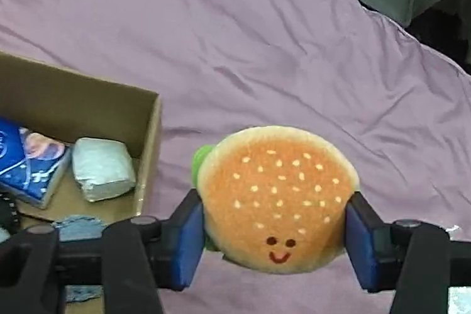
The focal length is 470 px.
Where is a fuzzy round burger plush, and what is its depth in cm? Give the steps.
Location: (278, 199)
Edges: (252, 269), (291, 127)
Apparent size = √((291 - 252)² + (269 - 127)²) = 147 px
True size ≈ 4.4 cm
Distance = focal length · true size / apparent size = 470 · 4.4 / 147 = 14.1 cm
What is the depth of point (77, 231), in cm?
29.0
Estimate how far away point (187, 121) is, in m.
0.402
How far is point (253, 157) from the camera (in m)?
0.136
